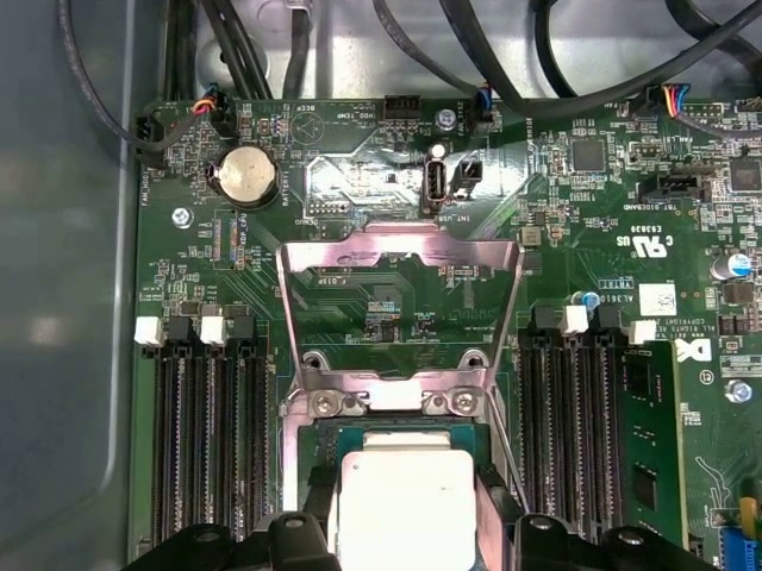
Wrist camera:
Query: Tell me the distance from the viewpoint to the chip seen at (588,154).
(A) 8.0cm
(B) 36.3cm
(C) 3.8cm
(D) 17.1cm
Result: (D) 17.1cm
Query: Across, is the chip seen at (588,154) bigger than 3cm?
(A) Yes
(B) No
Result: (B) No
